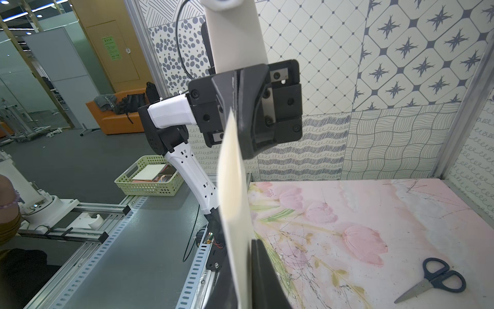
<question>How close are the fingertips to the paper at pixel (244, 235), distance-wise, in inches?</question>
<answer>About 0.7 in</answer>
